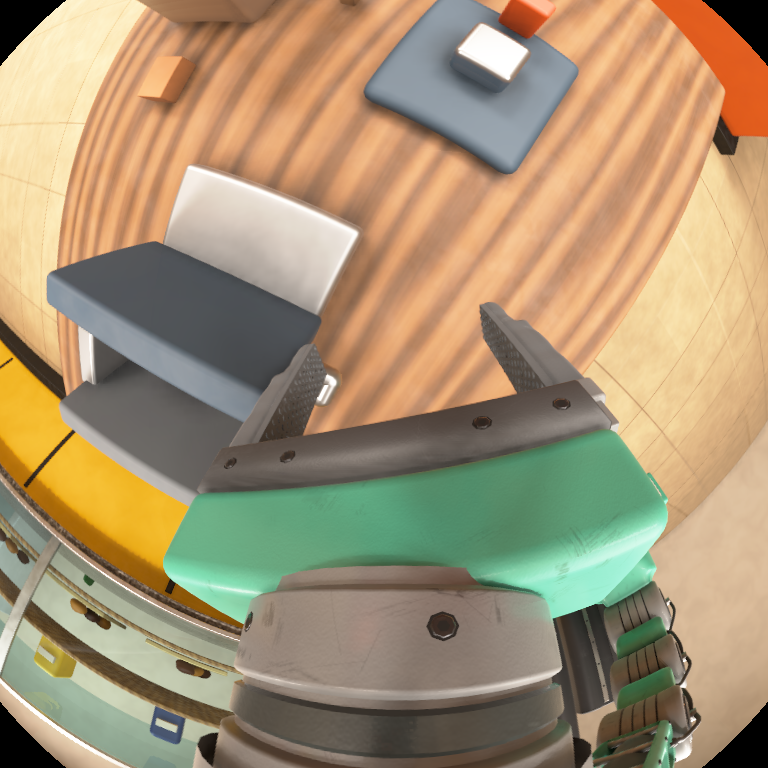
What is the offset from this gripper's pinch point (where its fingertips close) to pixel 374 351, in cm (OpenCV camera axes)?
(-2.1, -1.3, 18.2)

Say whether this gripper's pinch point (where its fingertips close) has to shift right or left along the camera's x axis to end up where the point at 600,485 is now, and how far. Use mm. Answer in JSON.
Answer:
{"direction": "right", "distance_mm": 29}

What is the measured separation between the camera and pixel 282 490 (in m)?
0.065

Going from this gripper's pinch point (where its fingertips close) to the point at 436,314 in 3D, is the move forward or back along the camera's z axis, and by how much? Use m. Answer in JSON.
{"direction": "forward", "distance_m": 0.156}

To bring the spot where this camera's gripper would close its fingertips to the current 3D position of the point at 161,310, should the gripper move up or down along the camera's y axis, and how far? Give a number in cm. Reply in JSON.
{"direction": "up", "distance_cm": 2.5}

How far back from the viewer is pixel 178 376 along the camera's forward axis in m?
0.157

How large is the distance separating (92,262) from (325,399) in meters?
0.246

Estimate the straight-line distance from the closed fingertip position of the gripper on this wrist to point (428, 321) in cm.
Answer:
17.2

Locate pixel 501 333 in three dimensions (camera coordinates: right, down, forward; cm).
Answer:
(5.5, -2.4, 13.3)

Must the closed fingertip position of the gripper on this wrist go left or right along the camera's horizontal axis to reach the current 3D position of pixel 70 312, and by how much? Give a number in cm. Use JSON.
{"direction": "left", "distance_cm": 24.3}

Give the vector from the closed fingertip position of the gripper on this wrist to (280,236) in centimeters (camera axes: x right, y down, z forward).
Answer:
(-11.1, -11.8, 7.6)

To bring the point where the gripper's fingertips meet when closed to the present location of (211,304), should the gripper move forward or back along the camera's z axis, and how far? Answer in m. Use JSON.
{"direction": "forward", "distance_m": 0.024}

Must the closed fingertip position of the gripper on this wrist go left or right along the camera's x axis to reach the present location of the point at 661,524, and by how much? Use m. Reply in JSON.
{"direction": "right", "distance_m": 0.038}

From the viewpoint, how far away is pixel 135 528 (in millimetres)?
1197

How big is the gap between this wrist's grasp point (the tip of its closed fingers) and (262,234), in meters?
0.194

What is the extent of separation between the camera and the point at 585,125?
20.3 centimetres

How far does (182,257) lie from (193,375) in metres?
0.180

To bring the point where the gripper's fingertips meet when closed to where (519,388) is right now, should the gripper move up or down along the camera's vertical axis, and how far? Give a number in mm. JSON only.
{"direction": "down", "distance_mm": 29}

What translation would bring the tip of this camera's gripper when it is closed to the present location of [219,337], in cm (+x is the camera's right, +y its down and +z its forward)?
(-12.1, -0.5, -0.2)

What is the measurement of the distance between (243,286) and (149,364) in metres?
0.136
